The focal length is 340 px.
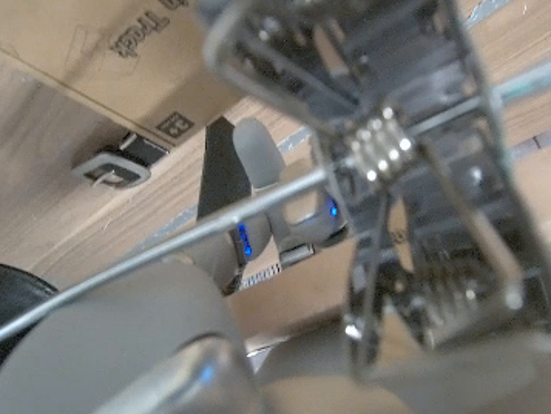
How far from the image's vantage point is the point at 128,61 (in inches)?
8.17

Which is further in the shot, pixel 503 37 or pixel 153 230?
pixel 153 230

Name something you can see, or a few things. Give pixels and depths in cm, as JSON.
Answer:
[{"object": "box", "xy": [20, 13], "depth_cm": 18.2}]

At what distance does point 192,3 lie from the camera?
7.21 inches

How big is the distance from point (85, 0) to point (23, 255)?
1.476ft

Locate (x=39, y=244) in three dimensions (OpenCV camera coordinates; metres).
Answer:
(-0.306, 0.048, 0.502)

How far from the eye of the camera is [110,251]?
54.7cm

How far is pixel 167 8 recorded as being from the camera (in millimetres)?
184

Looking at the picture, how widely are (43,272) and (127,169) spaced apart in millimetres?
304

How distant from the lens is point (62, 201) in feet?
1.409

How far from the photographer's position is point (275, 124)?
14.36 inches

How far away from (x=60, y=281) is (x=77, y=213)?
0.216 meters

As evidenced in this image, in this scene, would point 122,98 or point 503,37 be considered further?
point 503,37

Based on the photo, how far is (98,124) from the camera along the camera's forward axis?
33.8 cm

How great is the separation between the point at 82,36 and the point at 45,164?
0.226 meters

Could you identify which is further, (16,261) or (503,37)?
(16,261)

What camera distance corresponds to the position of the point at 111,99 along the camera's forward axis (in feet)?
0.750

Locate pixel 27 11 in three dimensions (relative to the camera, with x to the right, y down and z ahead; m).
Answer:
(-0.113, -0.083, 0.182)
